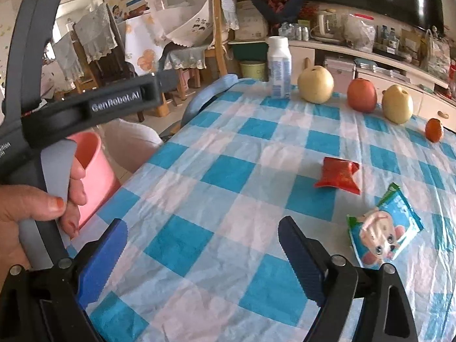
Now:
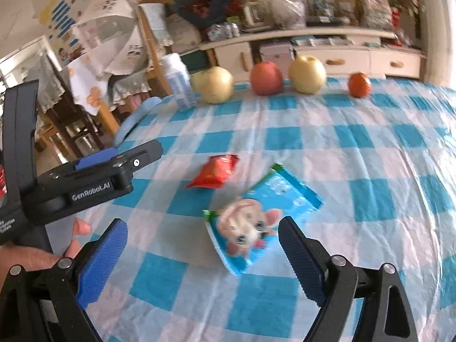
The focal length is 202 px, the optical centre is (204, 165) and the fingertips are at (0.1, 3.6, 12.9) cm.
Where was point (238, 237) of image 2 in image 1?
[377, 247]
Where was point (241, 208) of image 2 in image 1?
[379, 219]
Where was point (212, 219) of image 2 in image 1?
[355, 226]
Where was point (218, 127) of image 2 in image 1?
[322, 128]
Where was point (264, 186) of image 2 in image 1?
[392, 202]
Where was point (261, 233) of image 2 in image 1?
[391, 245]
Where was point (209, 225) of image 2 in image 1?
[350, 231]
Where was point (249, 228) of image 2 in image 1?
[384, 240]
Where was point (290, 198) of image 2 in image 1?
[408, 218]
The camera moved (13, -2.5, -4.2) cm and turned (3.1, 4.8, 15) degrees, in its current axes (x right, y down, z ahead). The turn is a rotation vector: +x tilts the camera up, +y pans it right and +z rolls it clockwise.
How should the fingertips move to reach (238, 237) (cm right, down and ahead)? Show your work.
Same point in image 1: (377, 247)
Lens distortion: too large to triangulate
Depth ≈ 17.2 cm
Right of the camera ≈ 3.1 cm
Down from the camera ≈ 6.5 cm
Offset = (right, down, depth) - fingertips = (3.1, 6.5, 17.2) - (0.1, 3.6, 12.9) = (3.0, 2.9, 4.3) cm
Between the fingers? no
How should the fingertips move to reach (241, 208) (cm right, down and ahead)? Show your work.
Same point in image 1: (379, 219)
Lens distortion: too large to triangulate
Depth ≈ 18.7 cm
Right of the camera = (x - centre x) * depth / focal length = (241 - 204) * 18.7 / 202 = 3.4 cm
Down from the camera = (y - centre y) * depth / focal length = (208 - 165) * 18.7 / 202 = 4.0 cm
Offset = (right, down, depth) - fingertips = (3.4, 4.0, 18.7) - (0.1, 3.6, 12.9) = (3.3, 0.4, 5.8) cm
Between the fingers? no
